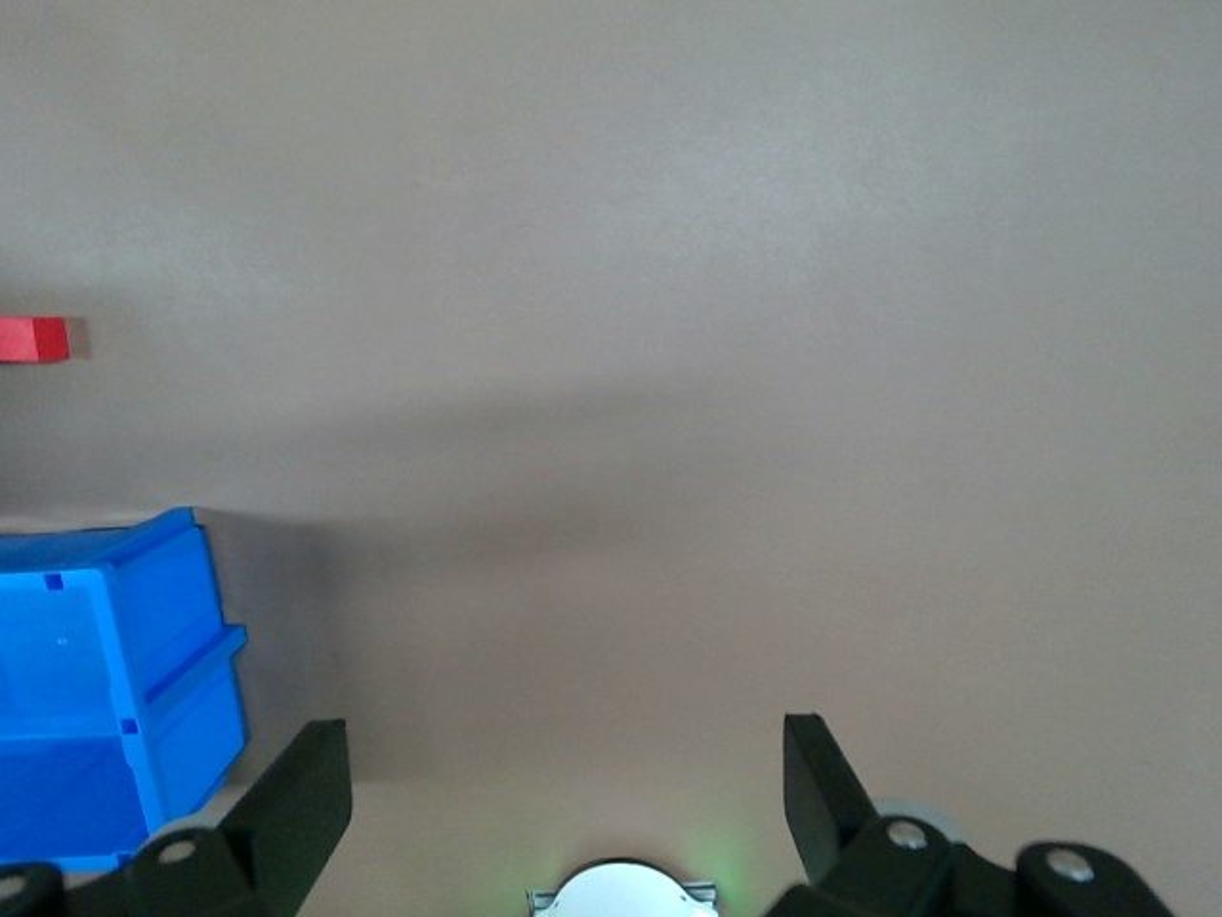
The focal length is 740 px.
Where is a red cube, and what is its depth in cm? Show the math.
Position in the image: (33, 339)
Endpoints: (36, 316), (36, 363)
Span in the image = 363 - 316 = 47 px
True span ~ 3.8 cm
Distance from the camera = focal length * true span / span in the image = 740 * 3.8 / 47 = 59.8 cm
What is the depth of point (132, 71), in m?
0.567
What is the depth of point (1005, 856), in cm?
69.7
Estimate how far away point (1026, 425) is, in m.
0.598
